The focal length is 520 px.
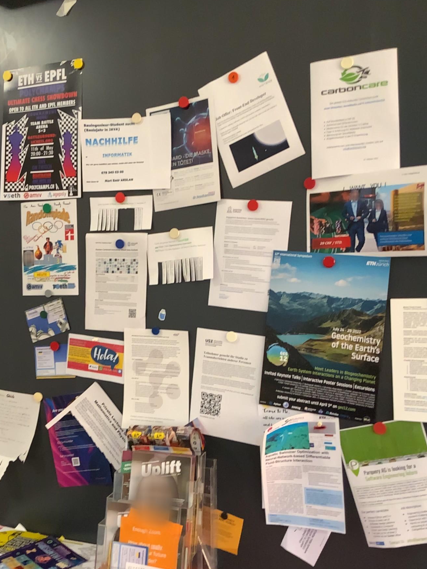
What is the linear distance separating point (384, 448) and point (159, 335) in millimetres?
672

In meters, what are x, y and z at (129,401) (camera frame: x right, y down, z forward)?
(-0.25, 0.35, 1.55)

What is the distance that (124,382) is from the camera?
1557 mm

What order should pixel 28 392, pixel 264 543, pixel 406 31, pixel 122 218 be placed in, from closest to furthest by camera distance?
pixel 406 31 → pixel 264 543 → pixel 122 218 → pixel 28 392

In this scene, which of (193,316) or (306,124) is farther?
(193,316)

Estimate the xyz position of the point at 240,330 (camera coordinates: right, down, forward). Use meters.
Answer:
(0.07, 0.13, 1.43)

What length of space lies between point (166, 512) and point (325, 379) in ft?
1.74

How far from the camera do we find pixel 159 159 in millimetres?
1506

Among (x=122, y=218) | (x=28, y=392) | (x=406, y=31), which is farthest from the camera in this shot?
(x=28, y=392)

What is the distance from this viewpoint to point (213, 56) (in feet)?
4.75

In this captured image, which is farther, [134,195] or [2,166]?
[2,166]

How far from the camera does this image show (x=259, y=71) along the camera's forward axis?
1395 mm

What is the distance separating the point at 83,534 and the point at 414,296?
1207mm

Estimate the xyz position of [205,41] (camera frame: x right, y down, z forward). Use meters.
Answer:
(-0.02, -0.68, 1.46)

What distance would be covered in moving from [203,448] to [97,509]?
0.41 m

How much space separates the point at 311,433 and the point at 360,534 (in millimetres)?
272

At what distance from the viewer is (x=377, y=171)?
1.28m

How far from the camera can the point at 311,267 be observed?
1.36 metres

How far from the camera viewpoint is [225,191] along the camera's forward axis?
143cm

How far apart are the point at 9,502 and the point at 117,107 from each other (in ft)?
4.29

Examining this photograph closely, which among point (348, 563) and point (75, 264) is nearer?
point (348, 563)

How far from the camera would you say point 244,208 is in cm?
141

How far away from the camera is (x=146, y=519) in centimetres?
132
